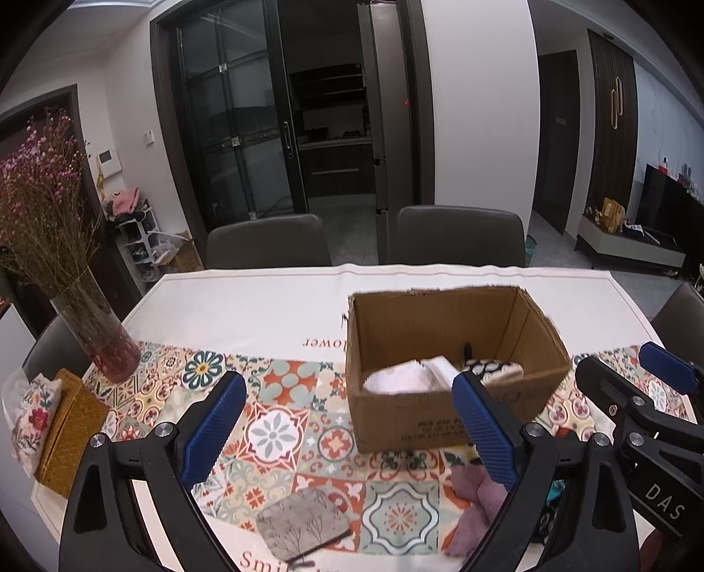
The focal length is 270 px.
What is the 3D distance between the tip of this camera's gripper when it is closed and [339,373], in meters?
0.31

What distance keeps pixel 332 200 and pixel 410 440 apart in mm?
3411

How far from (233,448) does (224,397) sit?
12.67 inches

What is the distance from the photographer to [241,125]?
125.2 cm

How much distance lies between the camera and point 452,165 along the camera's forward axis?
3.871 ft

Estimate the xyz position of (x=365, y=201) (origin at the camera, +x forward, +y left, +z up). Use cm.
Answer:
(323.2, -21.3, 122.6)

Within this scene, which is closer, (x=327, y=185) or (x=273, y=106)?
(x=273, y=106)

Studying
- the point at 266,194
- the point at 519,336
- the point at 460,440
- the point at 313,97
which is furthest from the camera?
the point at 313,97

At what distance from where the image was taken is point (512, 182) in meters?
1.16

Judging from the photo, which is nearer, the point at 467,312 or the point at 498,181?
the point at 467,312

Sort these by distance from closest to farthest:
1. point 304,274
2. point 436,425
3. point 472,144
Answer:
1. point 436,425
2. point 304,274
3. point 472,144

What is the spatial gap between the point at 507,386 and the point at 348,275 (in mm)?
480

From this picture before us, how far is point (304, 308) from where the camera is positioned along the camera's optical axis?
56.6 cm

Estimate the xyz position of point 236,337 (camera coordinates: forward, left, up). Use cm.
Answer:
(51.3, 22.8, -7.7)

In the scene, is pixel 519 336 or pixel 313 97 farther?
pixel 313 97

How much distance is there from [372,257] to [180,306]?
1.67m

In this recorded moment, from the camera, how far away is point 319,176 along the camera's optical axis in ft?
10.50

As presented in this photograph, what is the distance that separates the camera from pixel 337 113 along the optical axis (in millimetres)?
2932

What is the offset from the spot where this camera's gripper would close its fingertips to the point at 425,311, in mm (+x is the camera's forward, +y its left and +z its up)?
(212, -100, 19)

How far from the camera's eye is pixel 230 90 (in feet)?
3.63

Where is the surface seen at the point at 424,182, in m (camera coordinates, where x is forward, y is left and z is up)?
(1.264, -0.391, 0.599)

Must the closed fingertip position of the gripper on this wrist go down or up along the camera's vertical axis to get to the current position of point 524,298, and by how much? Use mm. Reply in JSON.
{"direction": "up", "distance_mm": 35}

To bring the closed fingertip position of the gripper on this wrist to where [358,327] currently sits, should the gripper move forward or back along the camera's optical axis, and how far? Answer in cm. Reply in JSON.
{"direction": "forward", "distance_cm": 23.1}

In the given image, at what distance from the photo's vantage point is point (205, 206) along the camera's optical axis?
1604mm

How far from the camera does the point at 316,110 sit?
2938 mm

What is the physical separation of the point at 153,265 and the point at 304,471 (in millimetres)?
1841

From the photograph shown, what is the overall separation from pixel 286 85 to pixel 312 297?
1.25m
